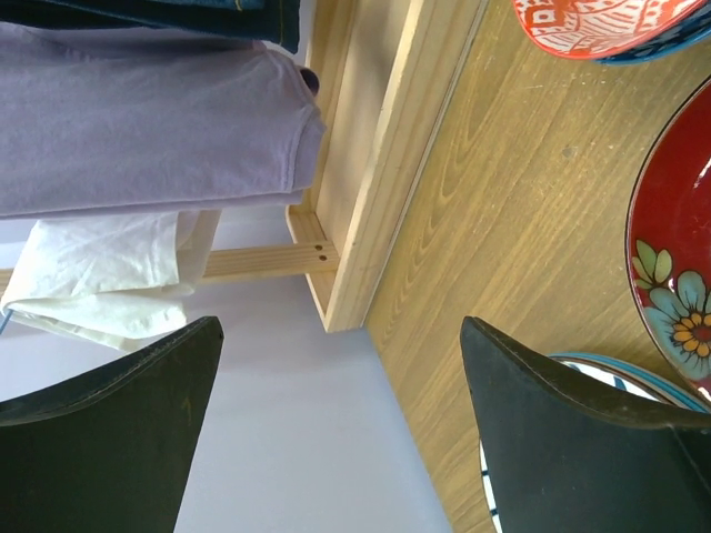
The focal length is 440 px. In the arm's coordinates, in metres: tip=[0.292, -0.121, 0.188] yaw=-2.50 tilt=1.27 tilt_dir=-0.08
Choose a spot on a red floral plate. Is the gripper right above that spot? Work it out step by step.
Red floral plate: pixel (678, 278)
Where the gripper would land: (623, 288)
Gap right in the picture ~ 0.018 m
Gap up in the picture ~ 0.009 m
Picture right, in the arm's axes = (cos(yaw), sin(yaw)) = (cos(-2.50), sin(-2.50)) = (-0.801, -0.598)
Picture up, in the arm's axes = (-sin(yaw), cos(yaw)) = (0.598, -0.801)
Move = gap right * picture right + gap up * picture up = 0.018 * (-0.801, -0.598) + 0.009 * (0.598, -0.801) = (-0.009, -0.018) m
New position = tip + move = (0.292, -0.121) + (-0.009, -0.018) = (0.283, -0.139) m
Length of the move = sqrt((-0.009)**2 + (-0.018)**2) = 0.02012 m
Lined up (within 0.02 m)? 0.02012 >= 0.02, so no
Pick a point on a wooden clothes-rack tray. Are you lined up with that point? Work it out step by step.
Wooden clothes-rack tray: pixel (378, 167)
Where the gripper would land: (623, 288)
Gap right in the picture ~ -0.230 m
Gap up in the picture ~ 0.065 m
Picture right, in the arm's axes = (cos(yaw), sin(yaw)) = (cos(-2.50), sin(-2.50)) = (-0.801, -0.598)
Picture up, in the arm's axes = (-sin(yaw), cos(yaw)) = (0.598, -0.801)
Move = gap right * picture right + gap up * picture up = -0.230 * (-0.801, -0.598) + 0.065 * (0.598, -0.801) = (0.223, 0.085) m
New position = tip + move = (0.292, -0.121) + (0.223, 0.085) = (0.515, -0.036) m
Length of the move = sqrt(0.223**2 + 0.085**2) = 0.239 m
Lined up (within 0.02 m)? 0.239 >= 0.02, so no
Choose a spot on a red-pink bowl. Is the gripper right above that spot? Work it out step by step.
Red-pink bowl: pixel (600, 22)
Where the gripper would land: (623, 288)
Gap right in the picture ~ -0.009 m
Gap up in the picture ~ 0.115 m
Picture right, in the arm's axes = (cos(yaw), sin(yaw)) = (cos(-2.50), sin(-2.50)) = (-0.801, -0.598)
Picture up, in the arm's axes = (-sin(yaw), cos(yaw)) = (0.598, -0.801)
Move = gap right * picture right + gap up * picture up = -0.009 * (-0.801, -0.598) + 0.115 * (0.598, -0.801) = (0.076, -0.087) m
New position = tip + move = (0.292, -0.121) + (0.076, -0.087) = (0.368, -0.208) m
Length of the move = sqrt(0.076**2 + (-0.087)**2) = 0.116 m
Lined up (within 0.02 m)? 0.116 >= 0.02, so no
